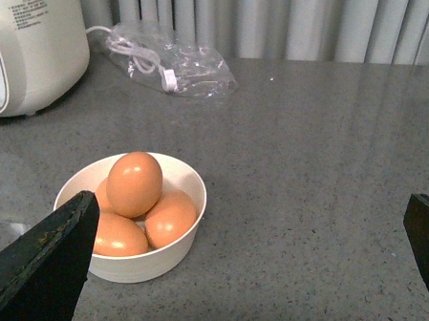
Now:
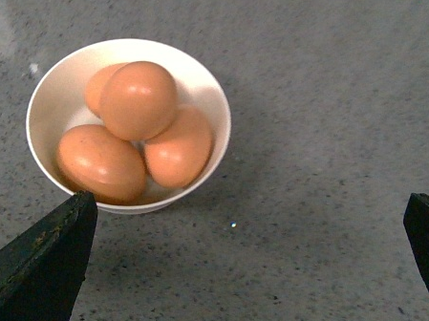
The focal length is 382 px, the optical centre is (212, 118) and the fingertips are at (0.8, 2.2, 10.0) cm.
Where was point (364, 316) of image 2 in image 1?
out of view
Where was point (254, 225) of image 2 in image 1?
[246, 275]
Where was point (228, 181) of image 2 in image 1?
[219, 247]
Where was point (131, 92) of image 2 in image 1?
[126, 173]
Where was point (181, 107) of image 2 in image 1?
[167, 190]
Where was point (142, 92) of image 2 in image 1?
[134, 171]
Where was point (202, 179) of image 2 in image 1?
[189, 229]
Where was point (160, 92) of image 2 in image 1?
[146, 169]
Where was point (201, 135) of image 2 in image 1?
[186, 205]
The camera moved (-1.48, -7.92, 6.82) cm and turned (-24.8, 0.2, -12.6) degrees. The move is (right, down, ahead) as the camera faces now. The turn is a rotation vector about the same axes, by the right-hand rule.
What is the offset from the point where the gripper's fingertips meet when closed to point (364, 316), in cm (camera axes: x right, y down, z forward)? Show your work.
In image 1: out of view, so can't triangulate
Estimated depth ≈ 22.8 cm
Right of the camera ≈ 9.2 cm
Down from the camera ≈ 12.0 cm
From the fingertips = (right, down, depth) - fingertips = (9.2, 12.0, 22.8) - (0.8, 2.2, 10.0) = (8.4, 9.8, 12.8) cm
Would closing now pinch that exact spot? no
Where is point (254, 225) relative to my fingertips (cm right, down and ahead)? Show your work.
In image 1: (246, 275)
Lens distortion: small
Without the rotation = (246, 275) rotated by (24.8, -0.2, 12.6) degrees = (227, 106)
Parallax in y = 106 - 225 = -119 px
Pixels from centre = 106 - 118 = -12 px
Depth = (focal length · move down - pixels from centre · move ahead) / parallax = (382 · (-7.92) - (-12) · 6.82) / (-119) = (-3025.44 - (-81.84)) / (-119) = -2943.6 / (-119) = 24.7 cm
Right of the camera = (x - centre x) · depth / focal length = (254 - 212) · 24.7 / 382 = 2.7 cm
Down from the camera = (y - centre y) · depth / focal length = (225 - 118) · 24.7 / 382 = 6.9 cm
From the fingertips = (right, down, depth) - fingertips = (2.7, 6.9, 24.7) - (0.8, 2.2, 10.0) = (1.9, 4.7, 14.7) cm
Would closing now pinch that exact spot? no
